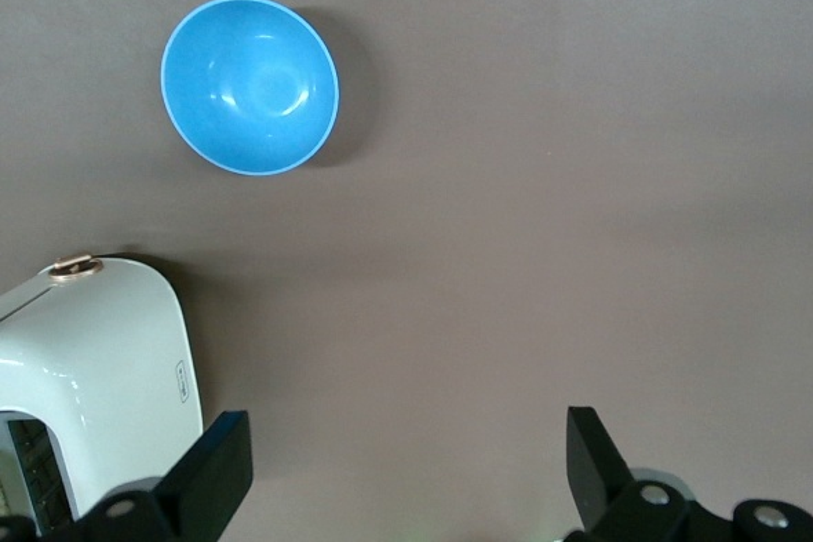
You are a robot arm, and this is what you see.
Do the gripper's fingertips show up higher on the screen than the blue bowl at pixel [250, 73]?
Nope
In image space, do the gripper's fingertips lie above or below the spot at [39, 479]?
Above
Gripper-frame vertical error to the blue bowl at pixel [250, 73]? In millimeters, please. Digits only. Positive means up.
157
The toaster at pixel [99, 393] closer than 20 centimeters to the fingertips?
Nope
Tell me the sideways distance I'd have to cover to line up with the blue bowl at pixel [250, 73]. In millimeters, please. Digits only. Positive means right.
-153
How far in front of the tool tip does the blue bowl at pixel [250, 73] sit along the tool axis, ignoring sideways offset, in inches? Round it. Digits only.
12
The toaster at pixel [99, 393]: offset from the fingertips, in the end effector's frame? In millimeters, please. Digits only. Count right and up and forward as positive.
-244, -87, 218
